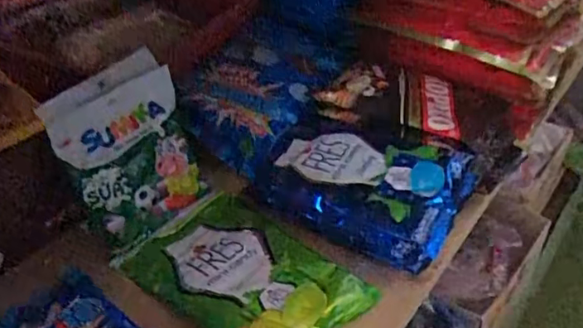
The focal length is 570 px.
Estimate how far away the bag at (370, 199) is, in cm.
58.3
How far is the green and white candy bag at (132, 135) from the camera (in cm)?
56.8
